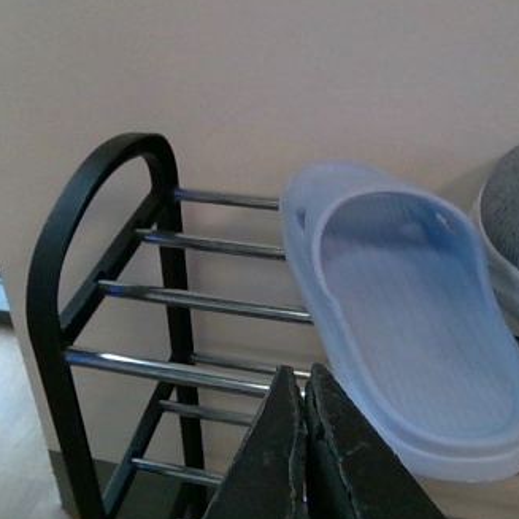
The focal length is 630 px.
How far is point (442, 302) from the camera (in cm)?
33.1
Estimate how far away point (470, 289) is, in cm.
32.9
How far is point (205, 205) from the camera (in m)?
0.507
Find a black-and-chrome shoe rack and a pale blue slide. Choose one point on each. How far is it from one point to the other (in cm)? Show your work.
Black-and-chrome shoe rack: pixel (72, 313), depth ≈ 35.6 cm
Pale blue slide: pixel (386, 259), depth ≈ 37.0 cm
Gap across the image ≈ 18.2 cm
Depth gap = 37.0 − 35.6 = 1.4 cm
Distance = √(gap across the image² + depth gap²) = √(18.2² + 1.4²) = 18.3 cm
